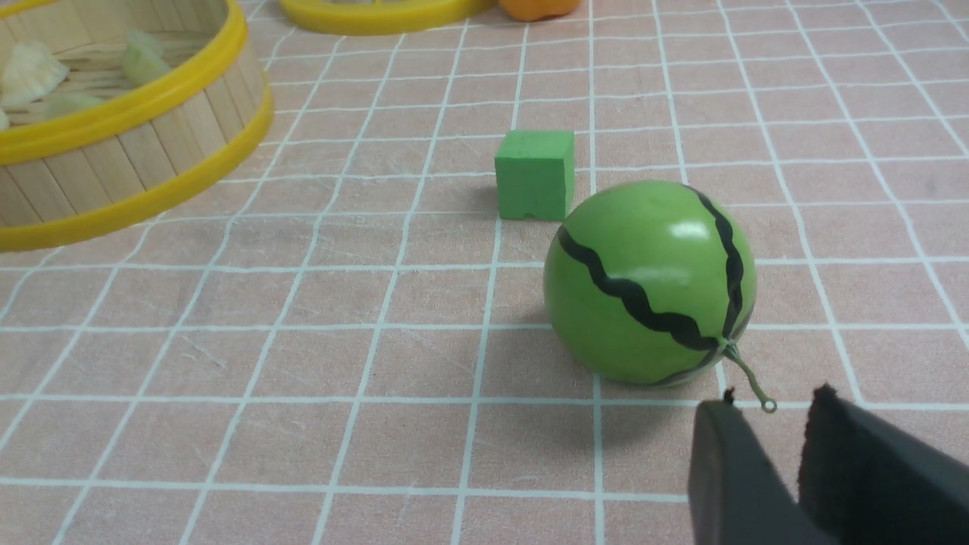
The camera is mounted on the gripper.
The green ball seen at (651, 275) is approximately 8 cm in width.
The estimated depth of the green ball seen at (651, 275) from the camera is 23 cm.
